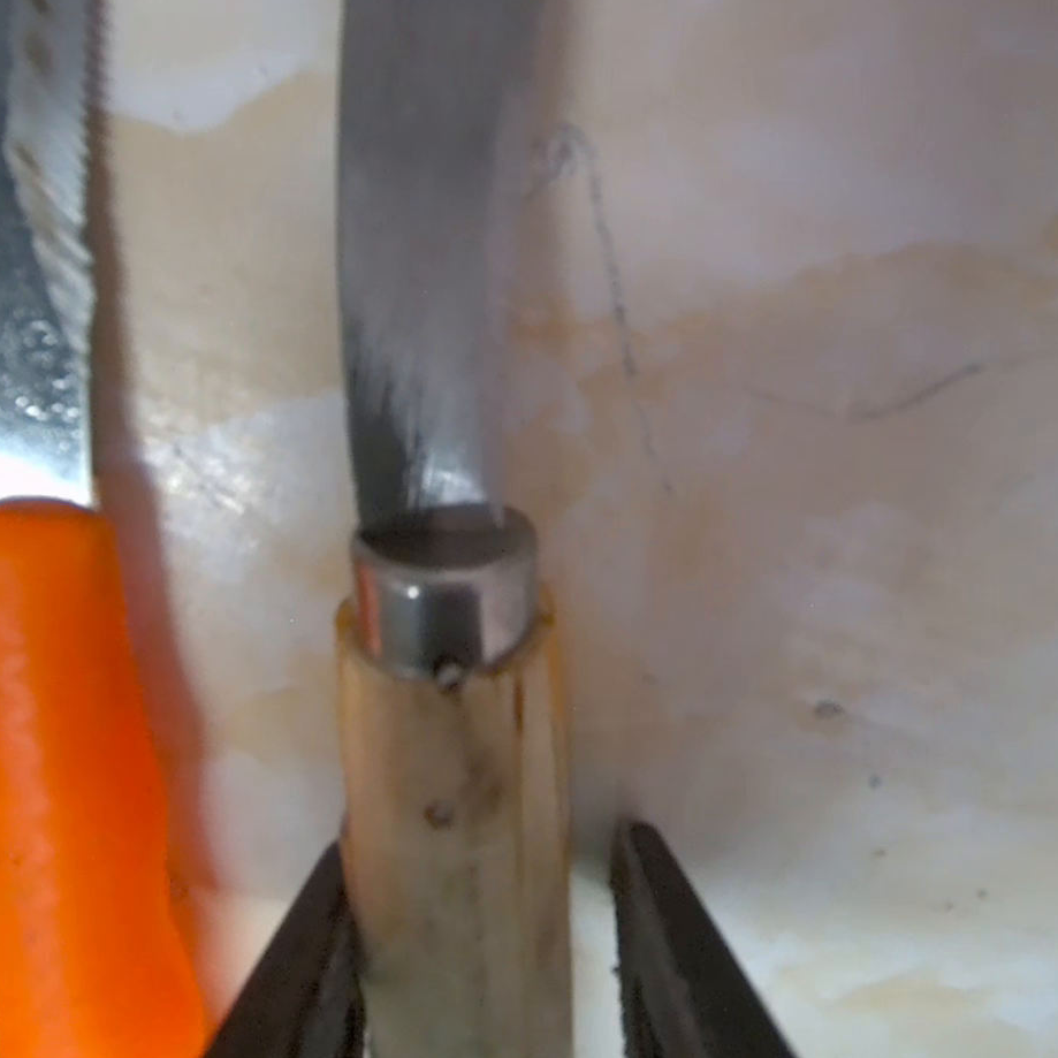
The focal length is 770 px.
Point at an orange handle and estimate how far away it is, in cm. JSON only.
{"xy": [101, 1013], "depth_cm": 8.9}
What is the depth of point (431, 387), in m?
0.07
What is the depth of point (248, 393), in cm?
7.5
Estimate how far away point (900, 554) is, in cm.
8.1
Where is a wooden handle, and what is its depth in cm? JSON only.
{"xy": [455, 759], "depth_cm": 7.1}
